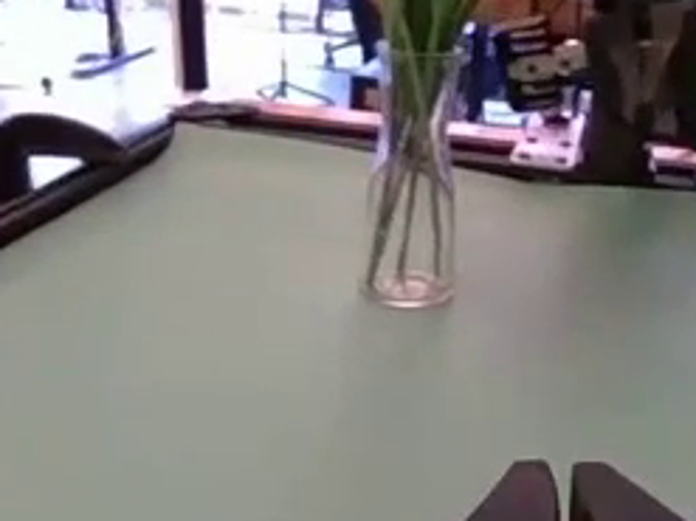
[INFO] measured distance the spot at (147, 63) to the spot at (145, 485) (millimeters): 4285
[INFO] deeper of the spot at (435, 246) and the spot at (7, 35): spot at (7, 35)
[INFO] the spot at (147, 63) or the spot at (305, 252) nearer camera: spot at (305, 252)
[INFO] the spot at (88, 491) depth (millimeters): 371
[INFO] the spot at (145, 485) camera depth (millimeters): 375
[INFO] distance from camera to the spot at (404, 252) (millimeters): 535
